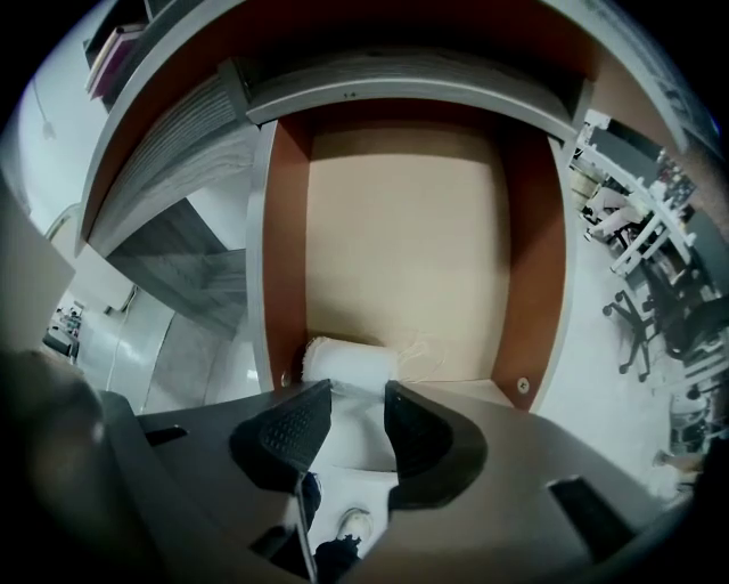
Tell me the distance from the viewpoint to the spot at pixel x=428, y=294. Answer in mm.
122
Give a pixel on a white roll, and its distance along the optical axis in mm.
x=350, y=363, 95 millimeters
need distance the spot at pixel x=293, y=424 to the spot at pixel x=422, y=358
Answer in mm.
105
